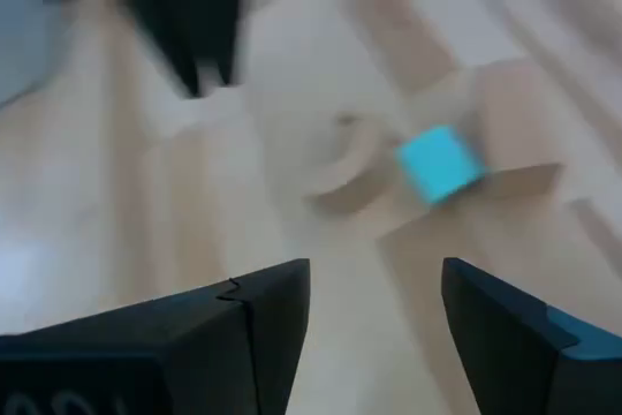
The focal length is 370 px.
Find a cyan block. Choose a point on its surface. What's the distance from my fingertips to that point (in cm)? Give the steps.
Where the fingertips would meet: pixel (375, 276), depth ≈ 11.0 cm
Cyan block: pixel (441, 163), depth ≈ 18.6 cm
Ahead = object depth − fingertip depth = 18.6 − 11.0 = 7.6 cm
Right of the fingertips ≈ 4.0 cm
Down from the fingertips ≈ -4.3 cm
Distance = √(ahead² + right² + down²) = √(7.6² + 4.0² + (-4.3)²) = 9.6 cm
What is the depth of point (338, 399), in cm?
18.1
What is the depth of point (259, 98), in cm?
26.9
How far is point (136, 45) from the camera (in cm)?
34.7
